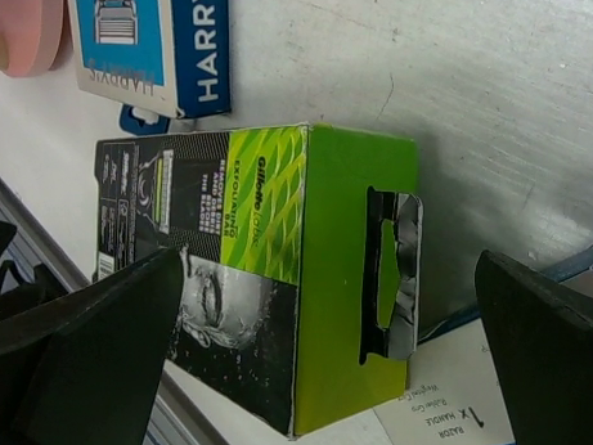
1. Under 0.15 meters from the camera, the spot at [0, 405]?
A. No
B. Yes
B
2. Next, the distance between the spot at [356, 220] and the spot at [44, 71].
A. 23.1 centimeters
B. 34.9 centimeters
B
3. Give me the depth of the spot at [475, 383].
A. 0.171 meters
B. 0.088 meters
A
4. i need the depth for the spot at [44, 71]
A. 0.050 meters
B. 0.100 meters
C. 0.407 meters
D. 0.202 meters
C
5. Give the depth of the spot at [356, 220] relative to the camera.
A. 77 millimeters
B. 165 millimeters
B
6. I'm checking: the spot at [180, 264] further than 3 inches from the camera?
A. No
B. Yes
B
